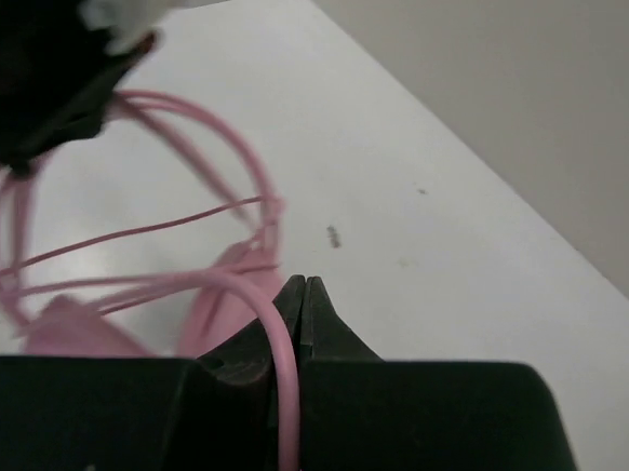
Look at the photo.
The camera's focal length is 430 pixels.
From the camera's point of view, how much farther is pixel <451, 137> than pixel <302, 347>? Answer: 24.1 in.
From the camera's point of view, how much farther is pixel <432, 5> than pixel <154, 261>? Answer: 5.0 in.
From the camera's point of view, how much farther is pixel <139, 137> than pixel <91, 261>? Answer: 3.2 in.
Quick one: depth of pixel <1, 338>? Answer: 15.9 in.
